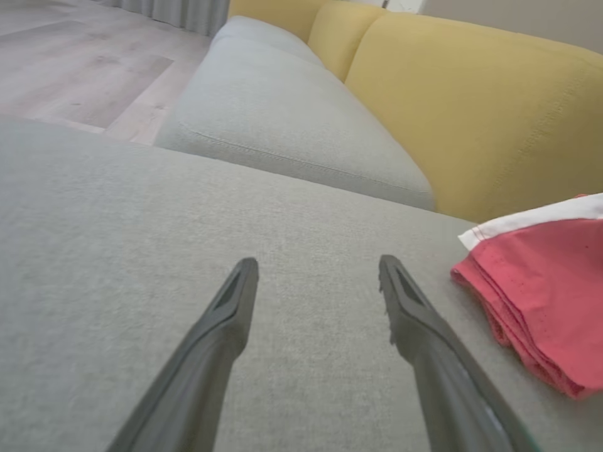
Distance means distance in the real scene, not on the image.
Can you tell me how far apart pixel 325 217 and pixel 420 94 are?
72.1cm

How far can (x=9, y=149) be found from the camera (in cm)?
26.3

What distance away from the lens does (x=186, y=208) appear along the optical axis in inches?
10.22

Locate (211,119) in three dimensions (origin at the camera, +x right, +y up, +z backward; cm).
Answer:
(-14.9, 17.8, -52.9)

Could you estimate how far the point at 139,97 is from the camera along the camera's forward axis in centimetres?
138.2

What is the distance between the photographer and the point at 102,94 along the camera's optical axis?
1294 mm

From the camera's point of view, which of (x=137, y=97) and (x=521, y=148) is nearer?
(x=521, y=148)

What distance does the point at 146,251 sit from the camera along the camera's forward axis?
207 mm

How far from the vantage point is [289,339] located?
184mm

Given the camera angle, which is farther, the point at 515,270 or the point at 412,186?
the point at 412,186

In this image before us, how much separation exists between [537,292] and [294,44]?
76.74 inches

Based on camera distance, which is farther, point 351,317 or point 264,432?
point 351,317

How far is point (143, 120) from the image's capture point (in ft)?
3.990

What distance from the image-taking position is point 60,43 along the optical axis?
1.634 metres

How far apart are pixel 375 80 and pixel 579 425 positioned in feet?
3.879

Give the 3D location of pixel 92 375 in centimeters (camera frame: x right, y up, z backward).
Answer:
(-9.6, -6.9, -14.0)

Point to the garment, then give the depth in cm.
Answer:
[568, 301], 22.6 cm

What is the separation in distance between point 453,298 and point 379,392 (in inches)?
5.24
